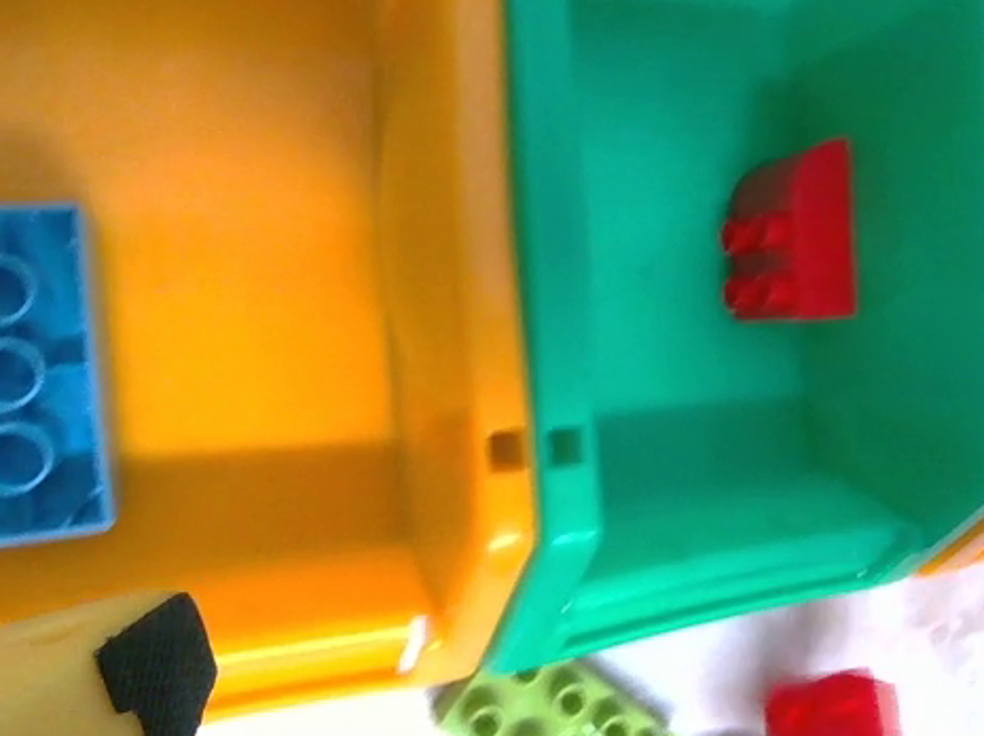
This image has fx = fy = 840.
### How far is the fingertip position from the green lego near (557, 730), in mm? Answer in JSON.
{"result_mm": 139}

### In your own frame, how far and which ways do you need to move to touch the red lego near (790, 233), in mm? Answer in JSON. Count right and up and forward as positive.
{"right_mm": 46, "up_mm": 1, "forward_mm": 137}

### what depth is the green bin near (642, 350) at
Report lengths in mm. Answer in JSON.
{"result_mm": 232}

### Would the gripper have to move left or right to meet the blue lego near (17, 381)? Answer in JSON.
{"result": "left"}

